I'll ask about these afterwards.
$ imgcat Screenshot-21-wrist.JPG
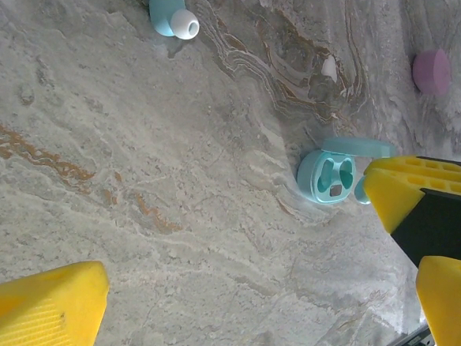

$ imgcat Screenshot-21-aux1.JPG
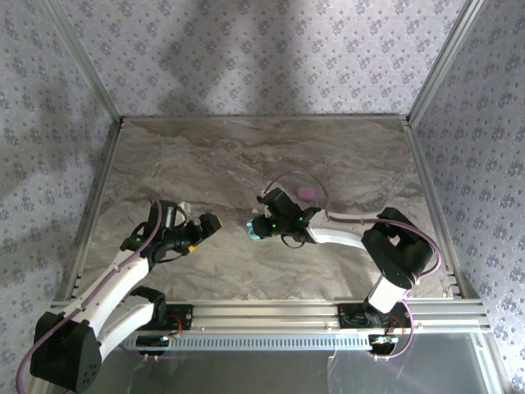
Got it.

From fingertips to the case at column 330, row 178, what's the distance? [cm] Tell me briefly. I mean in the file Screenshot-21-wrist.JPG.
About 14.3 centimetres from the case at column 330, row 178.
